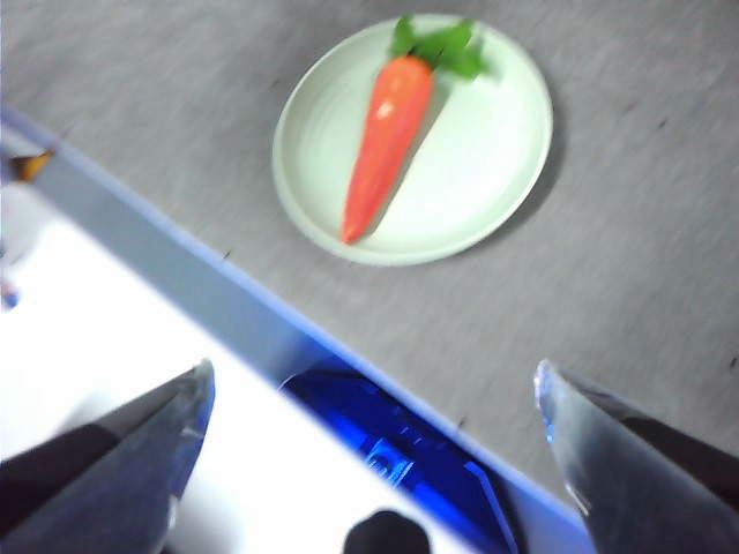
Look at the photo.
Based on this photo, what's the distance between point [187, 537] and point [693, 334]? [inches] 13.8 inches
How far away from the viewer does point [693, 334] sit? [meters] 0.312 meters
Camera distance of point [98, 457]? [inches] 3.3 inches
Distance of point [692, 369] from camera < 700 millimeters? yes
